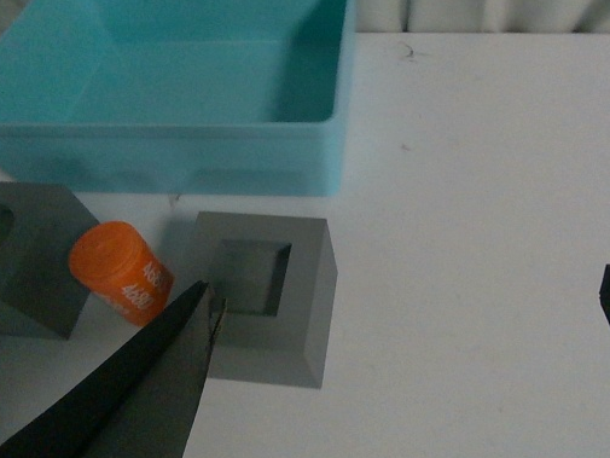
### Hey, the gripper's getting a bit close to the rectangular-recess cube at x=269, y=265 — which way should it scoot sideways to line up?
Left.

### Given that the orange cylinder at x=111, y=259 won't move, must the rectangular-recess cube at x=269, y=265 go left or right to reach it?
Left.

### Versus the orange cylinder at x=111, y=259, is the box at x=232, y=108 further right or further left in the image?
Right.

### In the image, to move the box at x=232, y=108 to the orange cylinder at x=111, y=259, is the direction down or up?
Down.

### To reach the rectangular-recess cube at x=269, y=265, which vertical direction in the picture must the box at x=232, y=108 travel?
Down.

